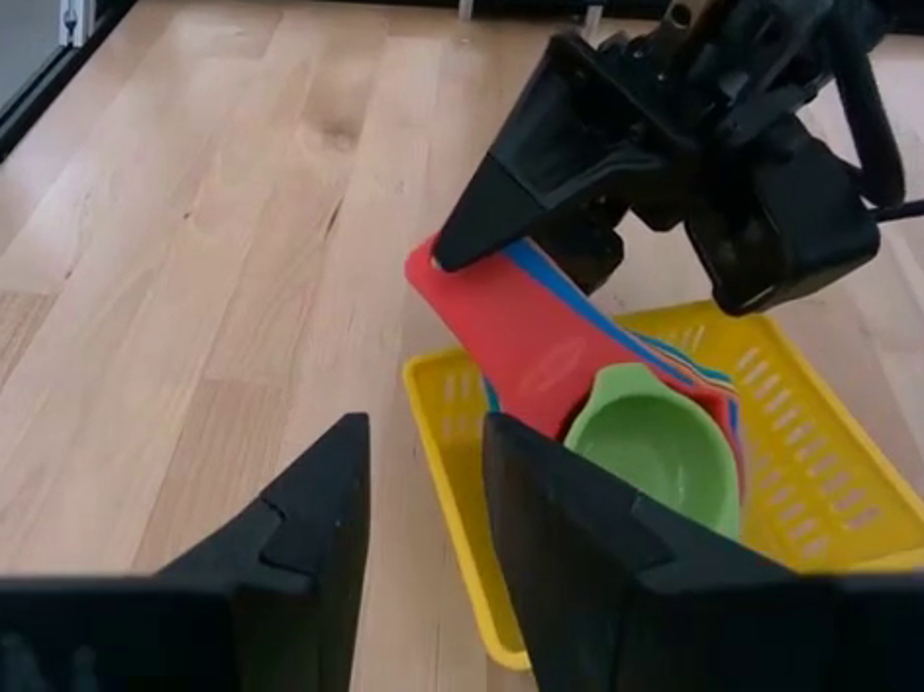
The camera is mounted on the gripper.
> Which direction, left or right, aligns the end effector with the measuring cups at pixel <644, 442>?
Right
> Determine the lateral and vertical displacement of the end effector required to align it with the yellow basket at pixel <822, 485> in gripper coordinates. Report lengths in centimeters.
15.9 cm right and 8.1 cm down
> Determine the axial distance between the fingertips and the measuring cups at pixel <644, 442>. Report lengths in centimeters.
6.4 cm
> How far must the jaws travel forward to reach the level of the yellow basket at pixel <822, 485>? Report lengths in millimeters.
109 mm
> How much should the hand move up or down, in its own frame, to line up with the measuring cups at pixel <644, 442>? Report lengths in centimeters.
3.6 cm down
